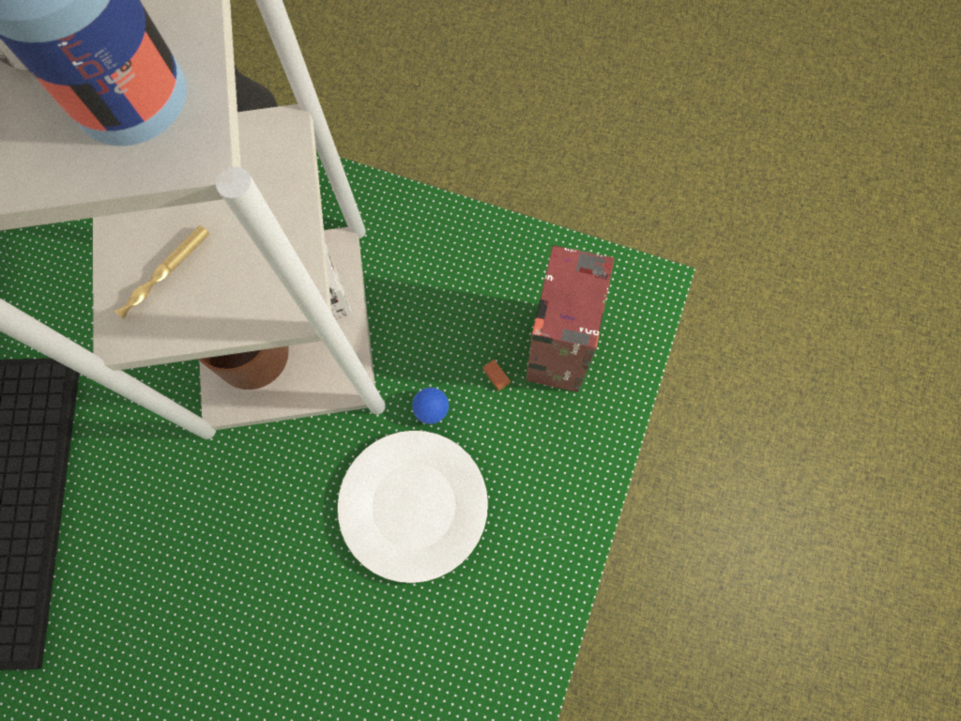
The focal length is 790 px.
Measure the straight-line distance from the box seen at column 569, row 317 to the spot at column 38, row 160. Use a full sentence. Measured in 3D, the distance from the box seen at column 569, row 317 to the spot at column 38, row 160 is 49.4cm.
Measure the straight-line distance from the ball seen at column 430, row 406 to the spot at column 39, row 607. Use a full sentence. Measured in 3D, the distance from the ball seen at column 430, row 406 to the spot at column 39, row 607 is 49.1cm.
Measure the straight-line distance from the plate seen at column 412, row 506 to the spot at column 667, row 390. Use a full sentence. Measured in 3D, the distance from the plate seen at column 412, row 506 to the spot at column 667, row 390 is 101.4cm.
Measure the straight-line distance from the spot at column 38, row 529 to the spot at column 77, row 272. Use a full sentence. Measured in 3D, the distance from the spot at column 38, row 529 to the spot at column 77, row 272 is 32.5cm.
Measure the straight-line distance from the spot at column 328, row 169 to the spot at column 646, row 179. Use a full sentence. Measured in 3D, the distance from the spot at column 328, row 169 to the spot at column 646, row 179 is 125.2cm.
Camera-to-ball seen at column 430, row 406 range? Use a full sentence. In camera coordinates, the ball seen at column 430, row 406 has a depth of 91.6cm.
